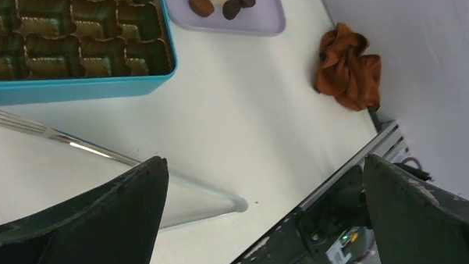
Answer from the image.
If the robot's other arm moved the chocolate at pixel (x=200, y=4) into line with this gripper, toward which side of the image would it move it? Answer: right
Is the direct distance between the lilac tray at pixel (x=260, y=19) and the gripper's fingertips at most 63 centimeters? Yes or no? Answer: yes
